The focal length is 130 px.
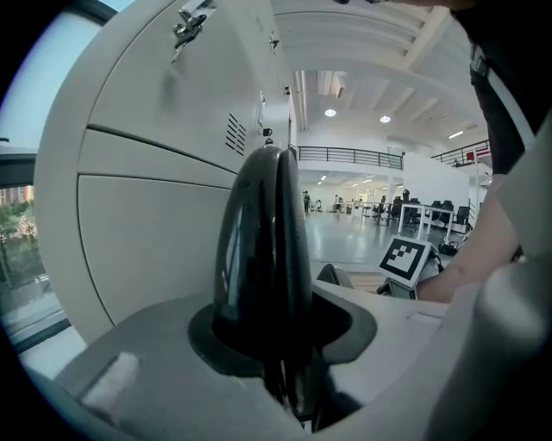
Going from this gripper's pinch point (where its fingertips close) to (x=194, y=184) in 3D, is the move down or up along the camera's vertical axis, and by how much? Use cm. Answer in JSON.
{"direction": "up", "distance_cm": 9.1}

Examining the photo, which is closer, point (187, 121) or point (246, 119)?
point (187, 121)

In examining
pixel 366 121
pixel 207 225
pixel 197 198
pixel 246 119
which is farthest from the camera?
pixel 366 121

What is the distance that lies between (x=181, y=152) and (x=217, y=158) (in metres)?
0.064

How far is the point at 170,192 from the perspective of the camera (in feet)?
0.336

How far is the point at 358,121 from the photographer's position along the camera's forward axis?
522.6cm

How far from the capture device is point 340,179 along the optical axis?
258.88 inches

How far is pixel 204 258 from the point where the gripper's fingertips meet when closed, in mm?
116

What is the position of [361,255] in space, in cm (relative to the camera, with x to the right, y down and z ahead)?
(106.3, 48.5, 145.7)

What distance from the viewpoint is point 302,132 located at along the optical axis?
238.62 inches

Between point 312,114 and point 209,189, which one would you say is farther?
point 312,114

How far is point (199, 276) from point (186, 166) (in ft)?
0.444

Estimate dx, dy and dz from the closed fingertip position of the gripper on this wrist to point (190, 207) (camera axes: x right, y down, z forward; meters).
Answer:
(-0.106, -0.065, 0.020)

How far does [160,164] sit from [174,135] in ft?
0.108

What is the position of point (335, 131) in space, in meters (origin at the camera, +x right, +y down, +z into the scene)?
(2.974, -4.429, 5.672)

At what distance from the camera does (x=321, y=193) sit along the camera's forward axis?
6639 millimetres

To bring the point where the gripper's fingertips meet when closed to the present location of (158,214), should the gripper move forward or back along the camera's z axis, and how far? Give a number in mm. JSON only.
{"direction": "back", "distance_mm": 18}

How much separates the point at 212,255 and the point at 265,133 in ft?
1.032

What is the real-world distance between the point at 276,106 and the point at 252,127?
0.310m

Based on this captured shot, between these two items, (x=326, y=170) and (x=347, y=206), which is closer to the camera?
(x=347, y=206)

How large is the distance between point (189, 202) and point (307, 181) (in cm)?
750.5

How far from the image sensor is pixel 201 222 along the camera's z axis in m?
0.150

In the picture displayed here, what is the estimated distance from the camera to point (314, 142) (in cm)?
612.6

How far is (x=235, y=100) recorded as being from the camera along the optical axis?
0.177m

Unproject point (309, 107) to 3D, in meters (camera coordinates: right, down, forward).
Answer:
(1.397, -4.945, 4.737)

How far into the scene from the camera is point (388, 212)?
404.6 centimetres

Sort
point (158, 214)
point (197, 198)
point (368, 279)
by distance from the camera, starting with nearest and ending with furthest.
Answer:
point (158, 214), point (197, 198), point (368, 279)
